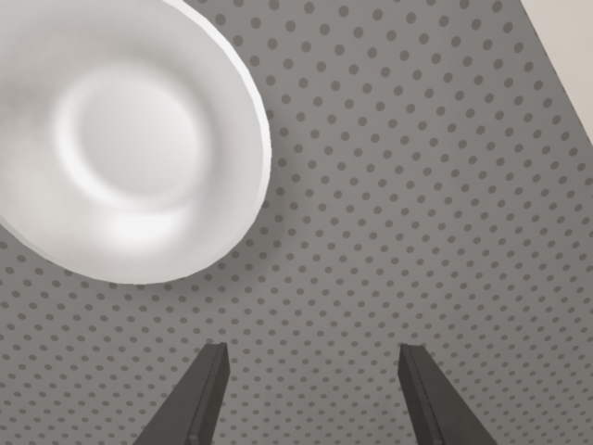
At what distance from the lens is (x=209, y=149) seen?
0.165 meters

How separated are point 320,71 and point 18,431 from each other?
0.291 m

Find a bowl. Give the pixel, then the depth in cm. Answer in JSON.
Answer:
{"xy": [126, 137], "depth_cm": 16.1}

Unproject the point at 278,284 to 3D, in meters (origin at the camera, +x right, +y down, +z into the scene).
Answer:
(-0.010, 0.035, 0.200)

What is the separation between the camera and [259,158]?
14.5cm

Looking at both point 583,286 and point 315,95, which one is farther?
point 583,286

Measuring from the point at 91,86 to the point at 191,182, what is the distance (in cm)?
5.7

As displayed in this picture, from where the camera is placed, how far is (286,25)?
151mm

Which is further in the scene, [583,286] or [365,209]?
[583,286]

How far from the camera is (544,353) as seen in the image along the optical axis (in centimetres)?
23.2

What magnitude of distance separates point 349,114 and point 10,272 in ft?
0.639

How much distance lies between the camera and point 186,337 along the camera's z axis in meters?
0.210

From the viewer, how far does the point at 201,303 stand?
202 mm

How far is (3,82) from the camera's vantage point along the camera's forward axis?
13.7 cm

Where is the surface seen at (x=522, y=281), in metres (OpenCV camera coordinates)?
(0.134, 0.035, 0.209)

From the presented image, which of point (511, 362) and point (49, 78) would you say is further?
point (511, 362)

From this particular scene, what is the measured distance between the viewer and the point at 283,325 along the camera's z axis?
211mm

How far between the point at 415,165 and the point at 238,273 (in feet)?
0.362
